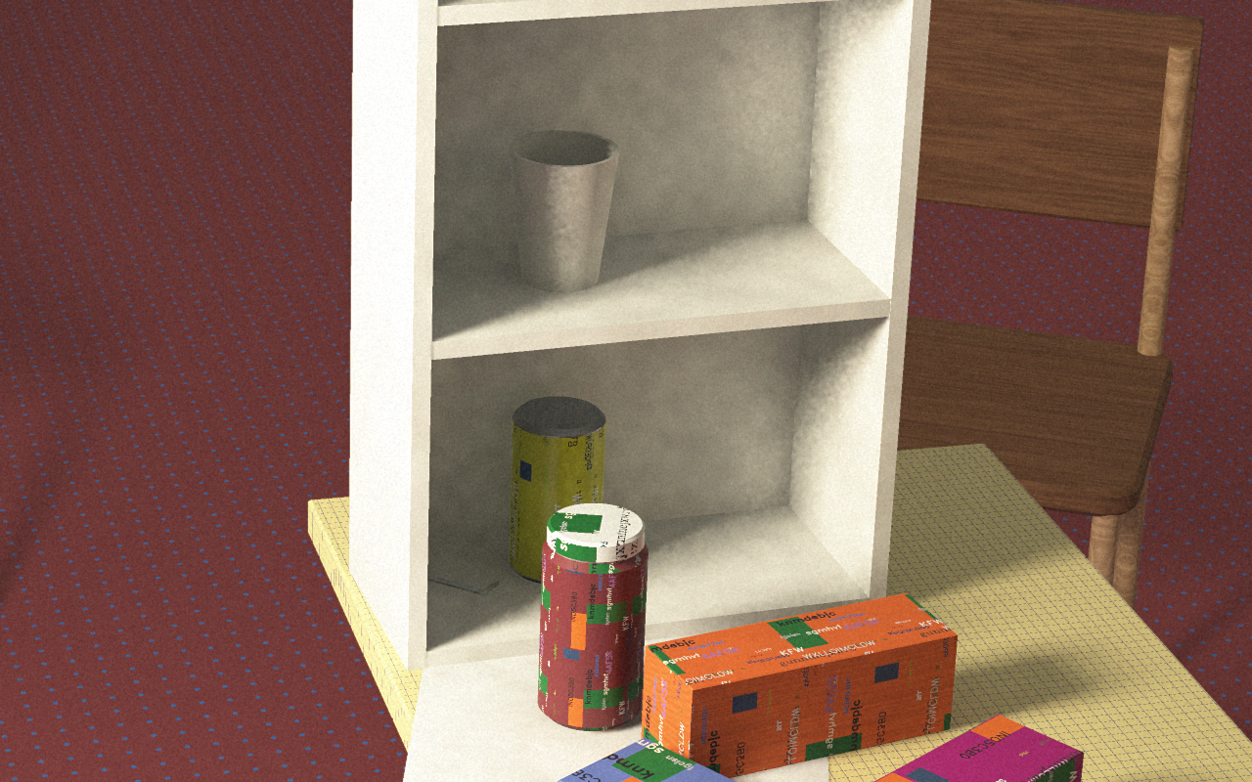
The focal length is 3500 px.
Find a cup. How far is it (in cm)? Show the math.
Location: (561, 206)
Opposite edges: (563, 130), (563, 291)
Apparent size = 291 - 130 = 161 px
Real size ≈ 11.4 cm
Distance = focal length · real size / apparent size = 3500 · 11.4 / 161 = 247.8 cm
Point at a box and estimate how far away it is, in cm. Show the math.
Location: (801, 686)
Opposite edges: (642, 720), (955, 658)
Apparent size = √((955 - 642)² + (720 - 658)²) = 319 px
Real size ≈ 21.3 cm
Distance = focal length · real size / apparent size = 3500 · 21.3 / 319 = 233.7 cm
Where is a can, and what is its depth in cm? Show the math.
Location: (551, 471)
Opposite edges: (510, 488), (602, 491)
Apparent size = √((602 - 510)² + (491 - 488)²) = 92 px
Real size ≈ 6.5 cm
Distance = focal length · real size / apparent size = 3500 · 6.5 / 92 = 247.3 cm
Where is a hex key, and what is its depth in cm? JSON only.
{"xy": [464, 586], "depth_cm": 248.8}
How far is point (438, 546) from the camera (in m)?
2.552
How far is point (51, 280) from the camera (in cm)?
525.4
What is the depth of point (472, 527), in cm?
255.9
